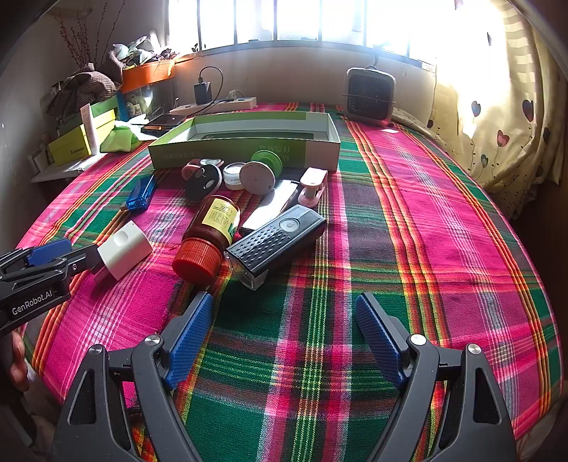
Point (x=159, y=363) appears at a camera distance of 6.1 centimeters.
Point (x=290, y=223) and point (x=159, y=363) are 10.8 centimeters apart.
From the camera's viewpoint, the closer of point (x=263, y=110) and point (x=203, y=289) is point (x=203, y=289).
